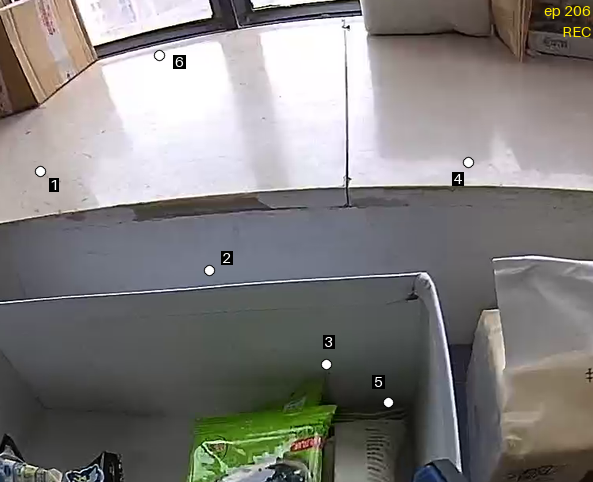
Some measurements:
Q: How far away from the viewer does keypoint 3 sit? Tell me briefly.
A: Around 10.5 inches.
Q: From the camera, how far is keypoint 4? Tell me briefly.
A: Estimated at 11.8 inches.
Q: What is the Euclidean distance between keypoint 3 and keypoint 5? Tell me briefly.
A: 1.9 inches
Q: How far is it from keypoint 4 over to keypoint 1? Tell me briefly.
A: Best guess: 14.0 inches.
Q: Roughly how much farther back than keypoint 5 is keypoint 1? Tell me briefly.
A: About 4.9 inches.
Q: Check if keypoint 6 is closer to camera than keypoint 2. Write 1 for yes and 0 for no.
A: 0
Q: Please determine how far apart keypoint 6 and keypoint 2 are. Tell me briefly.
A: Best guess: 18.9 inches.
